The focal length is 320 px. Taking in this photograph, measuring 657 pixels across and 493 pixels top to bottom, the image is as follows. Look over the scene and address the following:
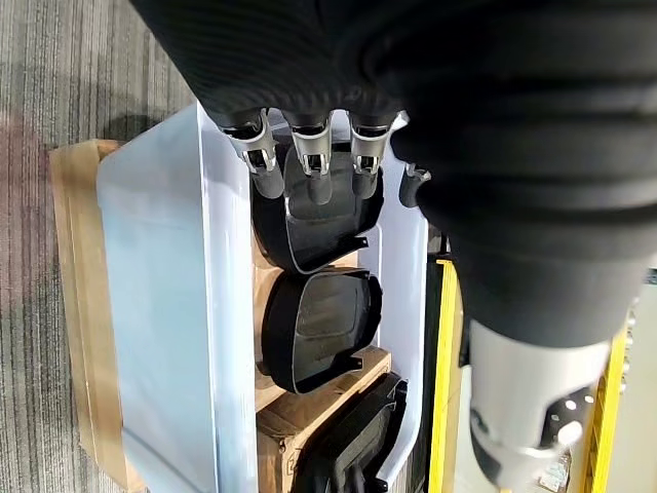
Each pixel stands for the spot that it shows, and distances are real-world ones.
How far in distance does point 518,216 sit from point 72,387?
0.670 m

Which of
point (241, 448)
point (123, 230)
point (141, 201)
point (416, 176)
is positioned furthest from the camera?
point (123, 230)

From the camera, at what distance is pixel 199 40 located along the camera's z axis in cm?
6.8

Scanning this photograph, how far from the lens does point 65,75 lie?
448mm

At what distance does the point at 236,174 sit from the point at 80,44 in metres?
0.480

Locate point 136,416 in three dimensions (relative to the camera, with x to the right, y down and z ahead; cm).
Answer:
(-23.3, 17.7, 37.6)

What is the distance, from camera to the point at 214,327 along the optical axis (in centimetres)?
20.8

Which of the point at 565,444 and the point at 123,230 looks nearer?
the point at 565,444

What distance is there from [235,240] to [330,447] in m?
0.269

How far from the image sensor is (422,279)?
0.549 m

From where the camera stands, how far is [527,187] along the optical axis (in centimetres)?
4.9

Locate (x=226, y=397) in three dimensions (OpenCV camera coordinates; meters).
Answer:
(-0.072, 0.089, 0.214)

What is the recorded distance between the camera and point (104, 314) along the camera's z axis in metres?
0.397

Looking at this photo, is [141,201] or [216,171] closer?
[216,171]

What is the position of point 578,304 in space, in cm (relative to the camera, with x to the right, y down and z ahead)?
(3.9, 0.6, 5.2)

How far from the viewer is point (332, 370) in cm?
41.2

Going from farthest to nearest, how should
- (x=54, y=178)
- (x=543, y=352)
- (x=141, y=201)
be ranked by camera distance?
(x=54, y=178) > (x=141, y=201) > (x=543, y=352)

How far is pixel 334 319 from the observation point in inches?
16.68

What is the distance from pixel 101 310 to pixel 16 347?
6.72 inches

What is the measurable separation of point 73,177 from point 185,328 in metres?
0.277

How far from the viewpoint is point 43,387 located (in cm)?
47.7

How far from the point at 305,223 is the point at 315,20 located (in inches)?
11.18

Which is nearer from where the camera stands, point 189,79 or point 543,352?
point 543,352
